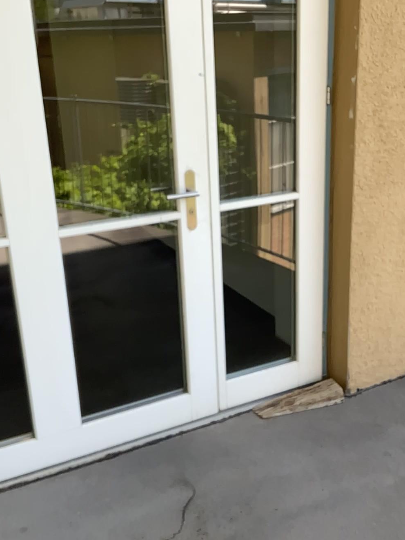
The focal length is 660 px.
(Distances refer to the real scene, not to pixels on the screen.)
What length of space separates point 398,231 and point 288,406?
0.90 meters

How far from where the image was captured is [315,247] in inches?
109

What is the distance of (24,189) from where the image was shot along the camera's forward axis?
7.20ft

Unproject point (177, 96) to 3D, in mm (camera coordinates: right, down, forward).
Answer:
(-89, -623, 2352)

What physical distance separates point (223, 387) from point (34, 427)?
2.59 feet

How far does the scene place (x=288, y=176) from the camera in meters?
2.72

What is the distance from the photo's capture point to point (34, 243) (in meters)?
2.26

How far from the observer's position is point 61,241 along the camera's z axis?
235 cm

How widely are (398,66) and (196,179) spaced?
919mm

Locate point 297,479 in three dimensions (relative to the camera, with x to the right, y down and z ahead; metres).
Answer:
(0.34, 0.76, 2.38)

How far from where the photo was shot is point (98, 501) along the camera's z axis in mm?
2357

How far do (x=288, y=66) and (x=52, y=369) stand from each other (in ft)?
4.84

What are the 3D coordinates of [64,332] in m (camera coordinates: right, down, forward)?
(-0.50, 0.23, 2.42)

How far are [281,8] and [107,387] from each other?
161 cm

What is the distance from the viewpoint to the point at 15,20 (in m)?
2.04

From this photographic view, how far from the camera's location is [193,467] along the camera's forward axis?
2493 millimetres

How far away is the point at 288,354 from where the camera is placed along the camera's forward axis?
117 inches

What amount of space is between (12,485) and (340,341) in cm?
145
